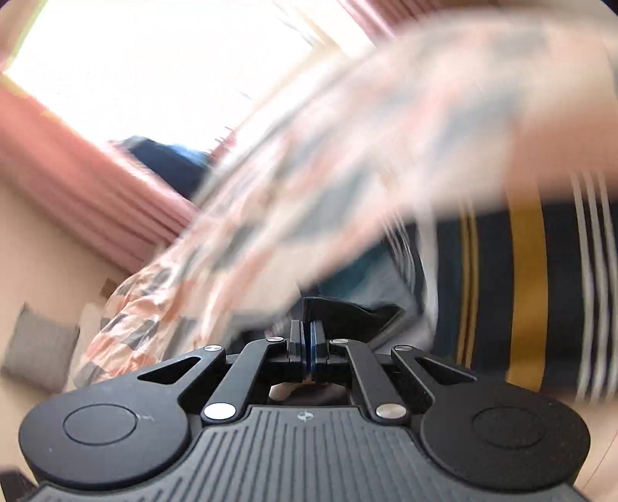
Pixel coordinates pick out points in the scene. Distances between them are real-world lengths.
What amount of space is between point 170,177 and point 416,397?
6.793 feet

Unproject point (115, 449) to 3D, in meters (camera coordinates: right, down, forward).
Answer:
(-0.036, 0.036, 0.037)

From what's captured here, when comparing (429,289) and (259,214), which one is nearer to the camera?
(429,289)

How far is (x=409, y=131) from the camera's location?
0.394m

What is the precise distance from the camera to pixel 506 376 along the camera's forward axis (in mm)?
156

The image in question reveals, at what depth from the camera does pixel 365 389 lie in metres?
0.065

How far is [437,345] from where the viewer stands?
20.9 cm

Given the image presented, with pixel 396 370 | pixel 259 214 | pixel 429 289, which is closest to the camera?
pixel 396 370

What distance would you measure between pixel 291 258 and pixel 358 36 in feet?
5.670

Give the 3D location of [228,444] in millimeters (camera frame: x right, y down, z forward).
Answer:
(-15, 35, 46)

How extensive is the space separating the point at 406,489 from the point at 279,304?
1.283ft

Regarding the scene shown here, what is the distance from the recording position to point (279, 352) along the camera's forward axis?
0.323 feet

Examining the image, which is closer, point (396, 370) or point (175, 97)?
point (396, 370)

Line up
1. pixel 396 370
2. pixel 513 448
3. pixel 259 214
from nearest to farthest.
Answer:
pixel 513 448, pixel 396 370, pixel 259 214

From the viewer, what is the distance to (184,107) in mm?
1995

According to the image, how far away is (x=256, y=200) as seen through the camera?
2.296 feet

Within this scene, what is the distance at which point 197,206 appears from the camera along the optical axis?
1704mm

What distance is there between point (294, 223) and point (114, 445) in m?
0.493

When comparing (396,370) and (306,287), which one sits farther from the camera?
(306,287)

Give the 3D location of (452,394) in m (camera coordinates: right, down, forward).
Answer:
(0.036, 0.033, 0.059)

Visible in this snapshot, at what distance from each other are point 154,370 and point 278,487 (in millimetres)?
52

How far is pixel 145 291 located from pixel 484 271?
109.8 centimetres

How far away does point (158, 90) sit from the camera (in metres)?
1.847
